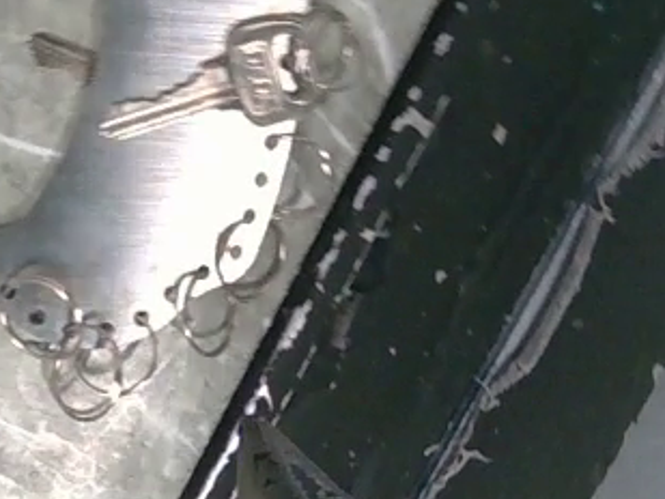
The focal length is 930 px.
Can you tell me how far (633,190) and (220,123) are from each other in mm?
122

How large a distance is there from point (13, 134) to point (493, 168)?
13.0 cm

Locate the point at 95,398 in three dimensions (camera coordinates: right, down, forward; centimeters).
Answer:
(-6.2, 3.9, 23.6)

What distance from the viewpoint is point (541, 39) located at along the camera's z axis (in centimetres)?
26.8

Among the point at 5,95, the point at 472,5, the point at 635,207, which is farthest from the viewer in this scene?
the point at 635,207

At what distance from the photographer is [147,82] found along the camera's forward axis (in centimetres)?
22.8

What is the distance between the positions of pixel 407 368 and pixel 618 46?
105 millimetres

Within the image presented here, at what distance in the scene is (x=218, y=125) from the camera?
23.7 centimetres

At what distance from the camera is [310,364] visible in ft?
0.849

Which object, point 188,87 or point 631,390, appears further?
point 631,390

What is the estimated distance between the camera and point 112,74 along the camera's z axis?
224 millimetres

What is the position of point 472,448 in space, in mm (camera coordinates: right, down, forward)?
(39, 58, 279)

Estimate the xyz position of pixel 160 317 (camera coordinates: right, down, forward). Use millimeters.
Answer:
(-45, 18, 239)

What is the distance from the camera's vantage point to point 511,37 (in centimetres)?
26.4

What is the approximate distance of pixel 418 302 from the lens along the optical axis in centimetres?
26.8

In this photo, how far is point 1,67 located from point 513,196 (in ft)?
0.469

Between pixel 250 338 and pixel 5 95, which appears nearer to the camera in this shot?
pixel 5 95

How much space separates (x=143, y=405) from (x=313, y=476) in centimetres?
13.8

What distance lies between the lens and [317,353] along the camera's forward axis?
259 millimetres

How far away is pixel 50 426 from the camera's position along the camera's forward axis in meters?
0.233

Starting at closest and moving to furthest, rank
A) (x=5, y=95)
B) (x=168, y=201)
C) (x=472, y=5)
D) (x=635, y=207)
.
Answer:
(x=5, y=95) < (x=168, y=201) < (x=472, y=5) < (x=635, y=207)

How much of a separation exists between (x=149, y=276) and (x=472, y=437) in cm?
10.8
